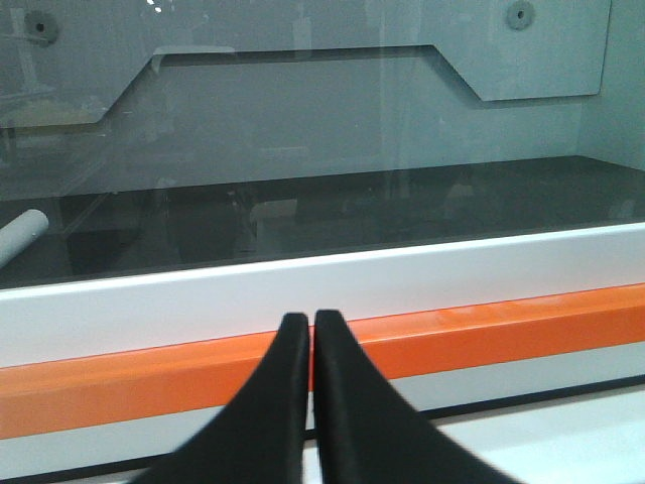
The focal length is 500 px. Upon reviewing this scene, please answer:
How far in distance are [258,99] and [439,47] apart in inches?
14.01

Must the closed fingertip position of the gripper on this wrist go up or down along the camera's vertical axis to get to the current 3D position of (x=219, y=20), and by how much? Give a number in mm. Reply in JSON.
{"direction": "up", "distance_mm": 373}

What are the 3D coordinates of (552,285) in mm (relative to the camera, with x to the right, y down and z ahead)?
(137, 37, 283)

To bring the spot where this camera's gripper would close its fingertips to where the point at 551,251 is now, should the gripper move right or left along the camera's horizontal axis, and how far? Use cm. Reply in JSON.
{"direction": "right", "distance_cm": 13.3}

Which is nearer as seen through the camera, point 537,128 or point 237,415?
point 237,415

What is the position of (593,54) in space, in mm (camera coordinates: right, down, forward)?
(566, -332, 1003)

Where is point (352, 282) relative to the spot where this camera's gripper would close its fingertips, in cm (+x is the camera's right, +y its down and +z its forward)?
(2.1, 0.3, 13.9)

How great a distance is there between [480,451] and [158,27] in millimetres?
807

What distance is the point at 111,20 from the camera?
2.709ft

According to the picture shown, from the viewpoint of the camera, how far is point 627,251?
0.286 meters

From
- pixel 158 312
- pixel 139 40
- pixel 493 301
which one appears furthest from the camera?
pixel 139 40

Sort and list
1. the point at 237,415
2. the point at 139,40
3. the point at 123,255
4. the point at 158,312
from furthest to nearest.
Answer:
1. the point at 139,40
2. the point at 123,255
3. the point at 158,312
4. the point at 237,415

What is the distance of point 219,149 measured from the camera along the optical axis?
946 mm

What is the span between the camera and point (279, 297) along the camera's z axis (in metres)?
0.254

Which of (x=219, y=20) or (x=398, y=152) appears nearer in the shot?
(x=219, y=20)

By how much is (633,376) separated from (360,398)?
1.021 feet

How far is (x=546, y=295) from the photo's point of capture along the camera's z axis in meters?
0.285

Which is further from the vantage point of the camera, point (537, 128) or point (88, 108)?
point (537, 128)

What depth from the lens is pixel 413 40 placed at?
0.930 meters

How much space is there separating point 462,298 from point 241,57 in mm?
741

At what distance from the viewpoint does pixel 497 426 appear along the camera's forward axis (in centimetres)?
28.4

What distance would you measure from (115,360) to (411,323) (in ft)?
0.491

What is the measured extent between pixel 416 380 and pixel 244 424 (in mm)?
225

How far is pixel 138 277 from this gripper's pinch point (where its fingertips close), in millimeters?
146

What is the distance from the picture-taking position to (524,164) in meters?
1.014

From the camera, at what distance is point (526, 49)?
0.974 metres

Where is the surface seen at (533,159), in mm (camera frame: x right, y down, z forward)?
(470, -128, 1055)
